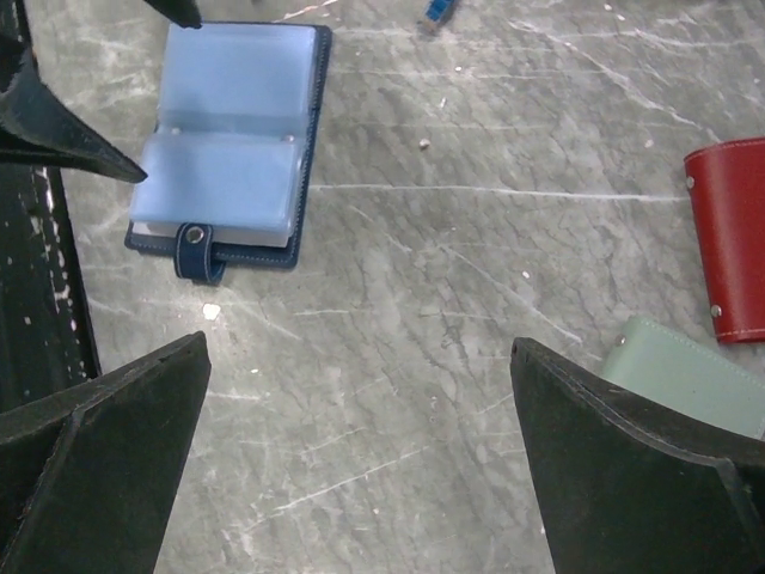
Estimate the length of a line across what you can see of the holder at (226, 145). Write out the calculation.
Actual size: about 10.1 cm
Opposite edges: (149, 136), (311, 161)
Size in the image = sqrt((311 - 149)^2 + (161 - 136)^2) = 164 px
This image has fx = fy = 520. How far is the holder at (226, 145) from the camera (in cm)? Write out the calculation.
Depth = focal length * actual size / size in the image = 520 * 10.1 / 164 = 32.0 cm
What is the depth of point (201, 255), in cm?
28.7
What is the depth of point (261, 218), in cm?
28.8
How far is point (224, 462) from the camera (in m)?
0.286
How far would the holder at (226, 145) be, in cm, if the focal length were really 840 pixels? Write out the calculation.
Depth = focal length * actual size / size in the image = 840 * 10.1 / 164 = 51.7 cm
